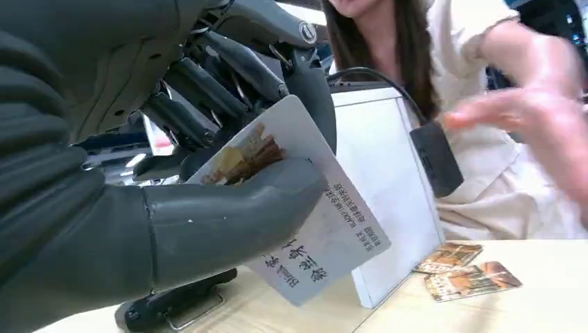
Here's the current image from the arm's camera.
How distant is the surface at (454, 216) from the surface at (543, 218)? ~5.5 inches
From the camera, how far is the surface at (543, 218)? 20.5 inches.
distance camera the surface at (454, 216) Approximately 23.0 inches.
